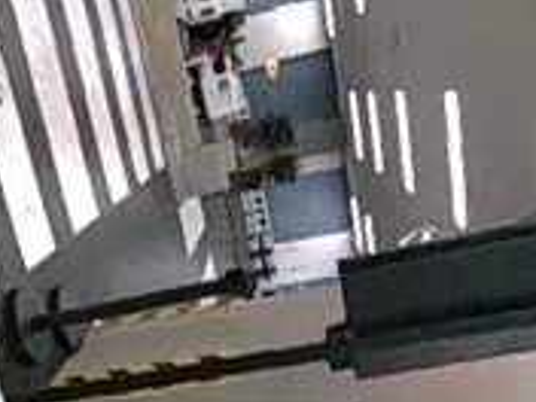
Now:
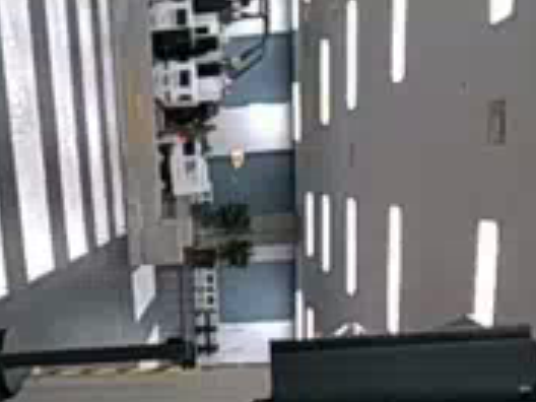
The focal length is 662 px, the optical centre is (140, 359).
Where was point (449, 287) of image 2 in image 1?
[522, 170]
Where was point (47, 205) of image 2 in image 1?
[81, 150]
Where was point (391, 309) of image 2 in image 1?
[457, 202]
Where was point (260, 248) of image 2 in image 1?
[306, 159]
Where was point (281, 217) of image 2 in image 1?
[325, 123]
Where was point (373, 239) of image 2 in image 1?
[428, 130]
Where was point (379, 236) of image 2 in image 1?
[435, 125]
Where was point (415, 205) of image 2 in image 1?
[474, 85]
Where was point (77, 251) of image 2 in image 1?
[119, 193]
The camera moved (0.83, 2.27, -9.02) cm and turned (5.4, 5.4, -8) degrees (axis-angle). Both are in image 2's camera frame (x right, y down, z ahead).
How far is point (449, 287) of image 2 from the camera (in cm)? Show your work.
In image 1: (522, 170)
Lens distortion: small
With the camera's turn undone = (522, 170) rotated by (-5.4, -5.4, 8) degrees = (454, 290)
Disparity in x = 454 − 449 = 5 px, too small to triangulate
Depth by eye ≈ 502.2 cm
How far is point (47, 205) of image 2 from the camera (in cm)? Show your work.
In image 1: (81, 150)
Lens distortion: small
With the camera's turn undone = (81, 150) rotated by (-5.4, -5.4, 8) degrees = (45, 204)
Disparity in x = 45 − 47 = -2 px, too small to triangulate
Depth by eye ≈ 392.5 cm
